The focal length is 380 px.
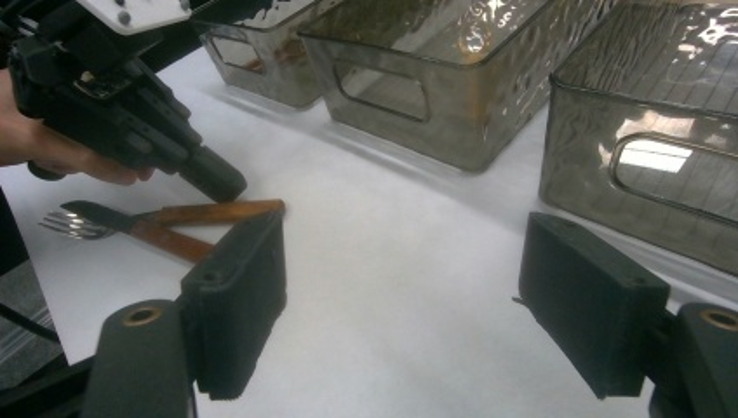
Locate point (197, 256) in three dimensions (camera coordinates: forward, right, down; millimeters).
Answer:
(247, -111, 30)

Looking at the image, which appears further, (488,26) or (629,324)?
(488,26)

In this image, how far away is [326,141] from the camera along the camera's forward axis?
306 mm

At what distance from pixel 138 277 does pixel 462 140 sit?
0.760 feet

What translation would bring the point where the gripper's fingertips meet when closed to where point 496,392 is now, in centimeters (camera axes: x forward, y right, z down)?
(4.7, 4.6, 6.9)

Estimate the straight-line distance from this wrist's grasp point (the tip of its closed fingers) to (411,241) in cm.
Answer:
11.0

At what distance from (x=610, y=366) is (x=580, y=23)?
0.262m

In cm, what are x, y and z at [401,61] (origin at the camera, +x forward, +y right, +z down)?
(21.5, 1.9, -8.5)

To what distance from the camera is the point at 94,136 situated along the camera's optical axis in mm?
214

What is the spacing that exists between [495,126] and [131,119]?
0.720ft

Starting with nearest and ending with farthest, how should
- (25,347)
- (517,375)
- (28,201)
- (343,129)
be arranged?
(517,375) < (343,129) < (28,201) < (25,347)

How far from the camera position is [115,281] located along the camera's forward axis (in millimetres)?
258

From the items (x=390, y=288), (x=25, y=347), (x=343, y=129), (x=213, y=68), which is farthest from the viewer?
(x=25, y=347)

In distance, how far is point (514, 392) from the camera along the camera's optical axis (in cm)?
15.7

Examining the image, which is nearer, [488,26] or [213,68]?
[488,26]

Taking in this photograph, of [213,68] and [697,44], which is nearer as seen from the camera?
[697,44]

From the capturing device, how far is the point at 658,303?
6.6 cm

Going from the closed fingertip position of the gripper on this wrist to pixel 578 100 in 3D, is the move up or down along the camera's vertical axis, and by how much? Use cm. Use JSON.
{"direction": "up", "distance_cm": 5.4}

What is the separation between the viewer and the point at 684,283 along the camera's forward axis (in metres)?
0.169

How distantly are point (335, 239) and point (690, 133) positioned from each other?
0.176 metres

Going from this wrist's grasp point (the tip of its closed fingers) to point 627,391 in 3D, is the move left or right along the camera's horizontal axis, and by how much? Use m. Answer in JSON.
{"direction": "right", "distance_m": 0.041}

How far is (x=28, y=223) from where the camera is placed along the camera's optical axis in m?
0.333

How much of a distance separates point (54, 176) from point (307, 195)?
18.3 cm

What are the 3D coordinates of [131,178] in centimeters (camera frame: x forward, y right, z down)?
(24.3, -15.3, -2.1)

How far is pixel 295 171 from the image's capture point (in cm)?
29.0

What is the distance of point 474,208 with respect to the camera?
22.6cm

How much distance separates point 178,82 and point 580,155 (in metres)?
0.455
